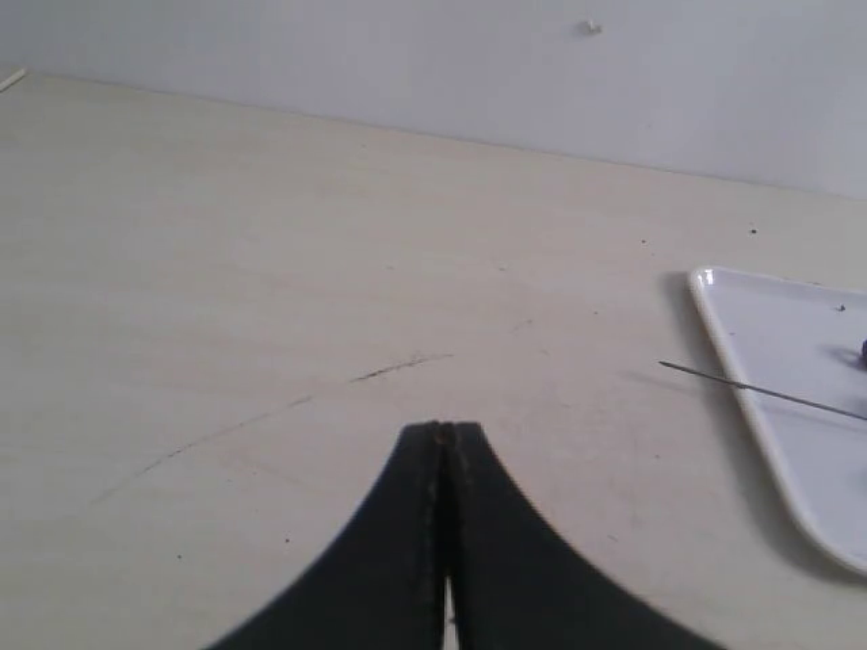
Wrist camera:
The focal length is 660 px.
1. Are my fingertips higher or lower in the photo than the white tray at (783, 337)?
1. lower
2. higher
1
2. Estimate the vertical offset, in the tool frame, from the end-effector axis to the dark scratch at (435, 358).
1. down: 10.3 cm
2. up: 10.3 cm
1
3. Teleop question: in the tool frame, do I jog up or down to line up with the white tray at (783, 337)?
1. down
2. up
1
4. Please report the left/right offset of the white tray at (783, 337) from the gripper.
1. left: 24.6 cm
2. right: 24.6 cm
2
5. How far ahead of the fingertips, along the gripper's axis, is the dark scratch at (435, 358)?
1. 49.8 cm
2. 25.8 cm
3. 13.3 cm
2
